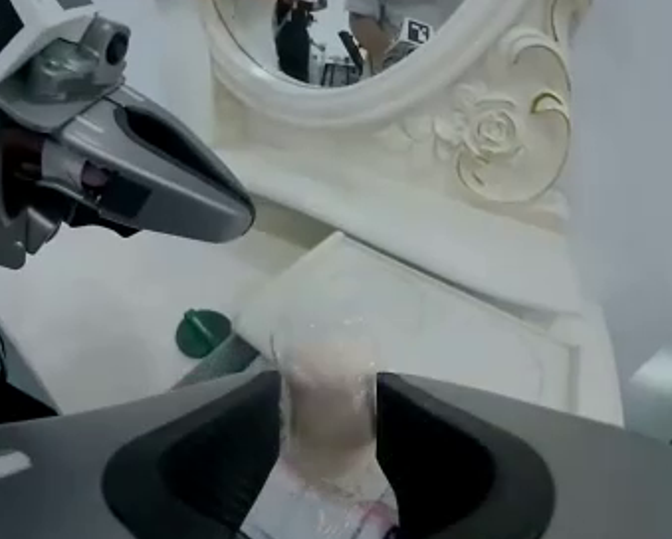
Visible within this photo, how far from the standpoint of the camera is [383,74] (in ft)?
0.978

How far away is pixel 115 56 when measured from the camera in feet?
0.358

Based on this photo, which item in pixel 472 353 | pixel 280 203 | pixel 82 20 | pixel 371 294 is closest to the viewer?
pixel 82 20

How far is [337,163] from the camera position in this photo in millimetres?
390

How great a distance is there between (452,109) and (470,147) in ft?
0.154

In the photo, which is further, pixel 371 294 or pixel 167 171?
pixel 371 294

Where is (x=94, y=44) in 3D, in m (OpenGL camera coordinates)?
(-0.117, 0.103, -0.094)

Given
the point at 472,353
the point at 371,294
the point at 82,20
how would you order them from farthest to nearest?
the point at 371,294
the point at 472,353
the point at 82,20

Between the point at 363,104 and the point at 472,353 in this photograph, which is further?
the point at 363,104

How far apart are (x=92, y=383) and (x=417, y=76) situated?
44.5 cm

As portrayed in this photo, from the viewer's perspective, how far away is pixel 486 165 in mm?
304

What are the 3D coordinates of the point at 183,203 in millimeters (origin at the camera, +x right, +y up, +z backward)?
(-70, 29, -126)

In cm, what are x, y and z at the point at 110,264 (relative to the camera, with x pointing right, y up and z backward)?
(-28.8, -0.2, -33.1)

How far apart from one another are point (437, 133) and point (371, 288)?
0.203 meters

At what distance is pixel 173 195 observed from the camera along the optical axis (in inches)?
4.75

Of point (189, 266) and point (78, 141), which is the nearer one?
point (78, 141)

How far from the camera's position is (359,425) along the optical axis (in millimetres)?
119

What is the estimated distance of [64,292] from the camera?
0.287 meters

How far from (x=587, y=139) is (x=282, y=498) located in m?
0.435

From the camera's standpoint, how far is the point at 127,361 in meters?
0.246

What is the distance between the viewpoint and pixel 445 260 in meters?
0.266

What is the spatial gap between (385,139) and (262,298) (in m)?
0.252

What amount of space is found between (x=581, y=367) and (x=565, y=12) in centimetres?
31.6
